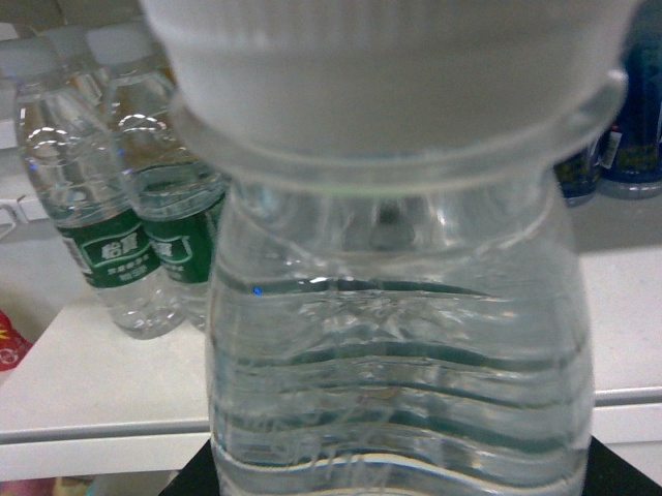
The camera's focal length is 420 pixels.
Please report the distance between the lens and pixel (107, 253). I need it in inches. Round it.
12 inches

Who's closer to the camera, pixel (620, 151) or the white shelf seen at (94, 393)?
the white shelf seen at (94, 393)

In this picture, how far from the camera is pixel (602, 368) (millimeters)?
273 millimeters

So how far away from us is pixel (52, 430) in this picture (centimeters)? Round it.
29 centimeters

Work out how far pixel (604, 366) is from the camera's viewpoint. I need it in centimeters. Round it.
27 centimeters

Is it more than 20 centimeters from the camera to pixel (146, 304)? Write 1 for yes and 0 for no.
1

